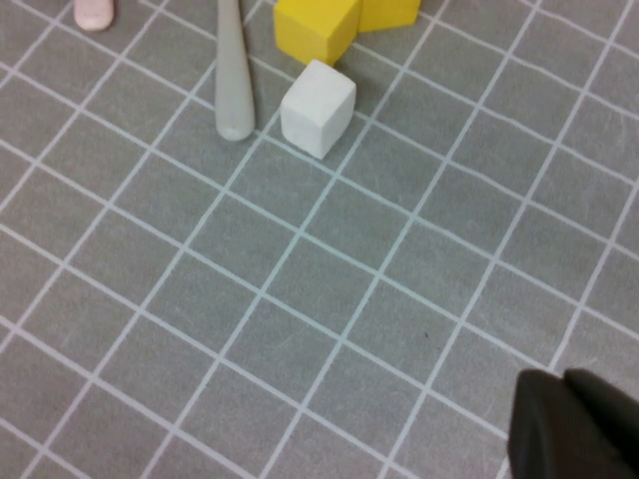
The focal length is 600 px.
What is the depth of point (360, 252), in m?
0.321
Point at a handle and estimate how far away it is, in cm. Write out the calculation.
Position in the image: (234, 94)
Endpoints: (216, 70), (248, 70)
Size in the image = 248 - 216 = 32 px
Real size ≈ 1.8 cm
Depth = focal length * real size / size in the image = 600 * 1.8 / 32 = 33.8 cm
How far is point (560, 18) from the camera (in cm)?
36.5
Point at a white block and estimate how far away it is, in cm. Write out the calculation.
Position in the image: (318, 105)
Endpoints: (294, 144), (341, 73)
Size in the image = sqrt((341 - 294)^2 + (144 - 73)^2) = 85 px
Real size ≈ 4.6 cm
Depth = focal length * real size / size in the image = 600 * 4.6 / 85 = 32.5 cm
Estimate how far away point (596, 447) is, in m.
0.088
